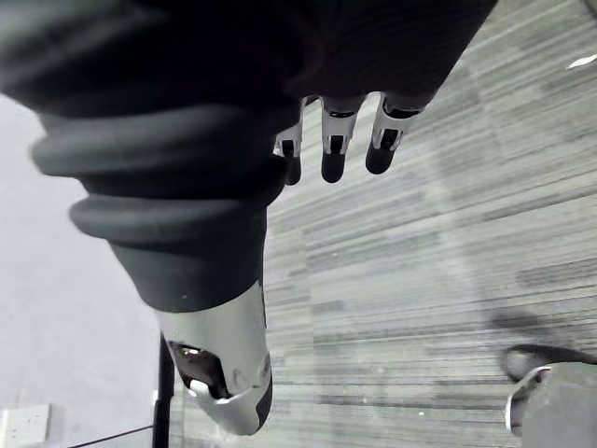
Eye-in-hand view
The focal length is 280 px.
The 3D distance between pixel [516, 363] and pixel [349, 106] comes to 569 millimetres.
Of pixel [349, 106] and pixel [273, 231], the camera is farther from pixel [273, 231].
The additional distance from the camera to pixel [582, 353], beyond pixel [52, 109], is 381 millimetres.
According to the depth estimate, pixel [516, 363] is 469 millimetres from the camera.
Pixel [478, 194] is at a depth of 565 millimetres.
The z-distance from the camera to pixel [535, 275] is 486 millimetres.
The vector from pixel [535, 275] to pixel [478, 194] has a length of 177 millimetres.
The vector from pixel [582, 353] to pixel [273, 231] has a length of 693 millimetres.
